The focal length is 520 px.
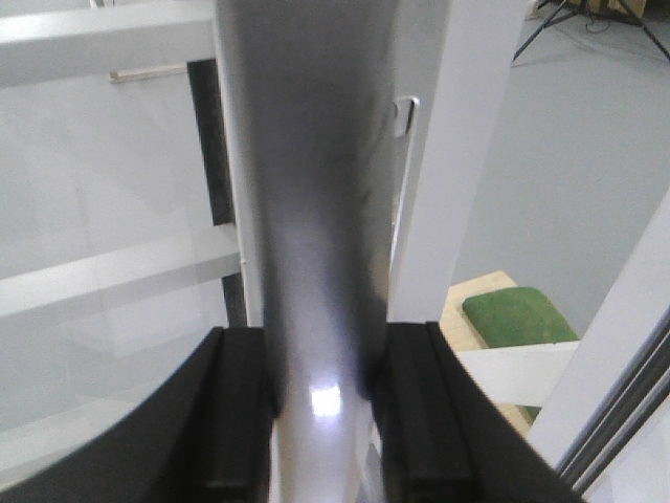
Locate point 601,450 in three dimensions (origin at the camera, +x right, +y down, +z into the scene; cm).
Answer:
(28.5, 22.5, 52.5)

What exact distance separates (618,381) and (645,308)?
90 mm

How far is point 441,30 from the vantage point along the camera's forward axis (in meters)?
0.203

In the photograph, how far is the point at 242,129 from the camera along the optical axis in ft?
0.232

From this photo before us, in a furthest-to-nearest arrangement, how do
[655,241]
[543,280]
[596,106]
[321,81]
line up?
[596,106] → [543,280] → [655,241] → [321,81]

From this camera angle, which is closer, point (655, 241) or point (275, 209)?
point (275, 209)

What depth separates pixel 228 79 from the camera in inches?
2.69

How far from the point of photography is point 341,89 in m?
0.067

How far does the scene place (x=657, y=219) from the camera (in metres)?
0.394

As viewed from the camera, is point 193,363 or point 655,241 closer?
point 193,363

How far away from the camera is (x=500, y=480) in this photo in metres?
0.068

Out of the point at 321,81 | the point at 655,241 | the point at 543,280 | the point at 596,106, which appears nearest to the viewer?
the point at 321,81

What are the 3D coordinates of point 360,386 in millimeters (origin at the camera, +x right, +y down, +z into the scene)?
(8, 31, 100)

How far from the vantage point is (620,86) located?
82.82 inches

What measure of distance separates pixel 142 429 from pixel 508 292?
1.311m

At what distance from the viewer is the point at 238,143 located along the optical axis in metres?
0.072

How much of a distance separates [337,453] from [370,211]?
0.059 m

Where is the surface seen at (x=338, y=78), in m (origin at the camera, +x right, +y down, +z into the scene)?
(0.002, -0.019, 0.066)

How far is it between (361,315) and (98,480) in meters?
0.046

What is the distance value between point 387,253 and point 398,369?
0.81 inches

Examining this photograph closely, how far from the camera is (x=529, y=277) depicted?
4.457ft
